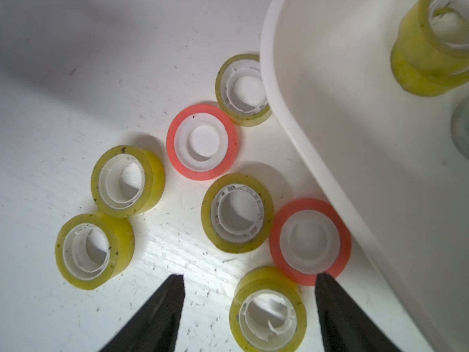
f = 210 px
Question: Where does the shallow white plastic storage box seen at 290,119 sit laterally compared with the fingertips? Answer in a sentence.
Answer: The arm's lateral step to align the jaws with the shallow white plastic storage box seen at 290,119 is 16 millimeters to the right.

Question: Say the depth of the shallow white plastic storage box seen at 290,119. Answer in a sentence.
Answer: Along the camera's viewing axis, the shallow white plastic storage box seen at 290,119 is 83 millimeters out.

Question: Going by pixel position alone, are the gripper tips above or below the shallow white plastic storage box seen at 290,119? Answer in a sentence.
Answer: The gripper tips appear below the shallow white plastic storage box seen at 290,119 in the photo.

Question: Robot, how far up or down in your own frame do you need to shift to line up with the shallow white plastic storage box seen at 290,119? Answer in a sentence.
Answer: In the wrist camera image, the vertical offset of the shallow white plastic storage box seen at 290,119 from the gripper's pointing line is 67 millimeters up.

